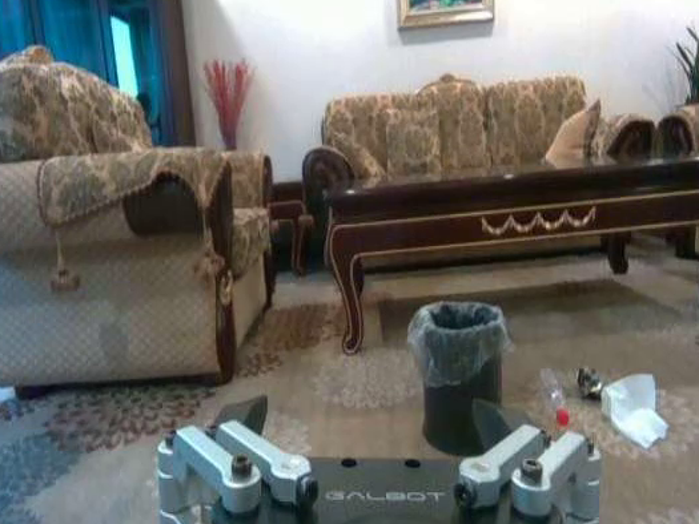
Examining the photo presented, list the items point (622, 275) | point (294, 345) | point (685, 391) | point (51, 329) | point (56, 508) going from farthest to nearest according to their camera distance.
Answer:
point (622, 275)
point (294, 345)
point (51, 329)
point (685, 391)
point (56, 508)

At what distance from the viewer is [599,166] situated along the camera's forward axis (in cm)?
165.7

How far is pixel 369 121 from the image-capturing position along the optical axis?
10.915ft

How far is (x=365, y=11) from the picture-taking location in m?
3.526

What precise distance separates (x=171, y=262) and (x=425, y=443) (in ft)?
3.273

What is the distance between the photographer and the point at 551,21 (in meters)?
3.498

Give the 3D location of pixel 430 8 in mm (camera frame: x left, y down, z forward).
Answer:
(-659, -1553, 3509)

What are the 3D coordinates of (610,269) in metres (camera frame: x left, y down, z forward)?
(-1.498, 0.031, 2.463)

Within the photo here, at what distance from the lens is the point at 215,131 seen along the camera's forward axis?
3664mm

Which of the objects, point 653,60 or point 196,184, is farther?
point 653,60

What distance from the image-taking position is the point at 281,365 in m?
1.741

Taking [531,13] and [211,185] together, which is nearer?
[211,185]

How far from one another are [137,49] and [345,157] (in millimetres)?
1817

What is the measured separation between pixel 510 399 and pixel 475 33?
284.0cm

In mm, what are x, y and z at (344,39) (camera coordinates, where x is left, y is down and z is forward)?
(47, -1384, 3556)

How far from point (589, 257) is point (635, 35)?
5.705ft

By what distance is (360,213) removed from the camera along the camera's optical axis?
169.8 cm

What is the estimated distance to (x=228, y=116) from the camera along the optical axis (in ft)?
11.488

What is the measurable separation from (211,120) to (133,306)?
2.366m

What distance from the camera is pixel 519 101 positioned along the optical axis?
3290 millimetres

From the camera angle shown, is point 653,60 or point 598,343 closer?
point 598,343

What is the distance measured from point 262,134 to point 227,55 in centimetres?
56.7

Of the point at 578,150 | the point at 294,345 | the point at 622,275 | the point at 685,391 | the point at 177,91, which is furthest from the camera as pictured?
the point at 177,91
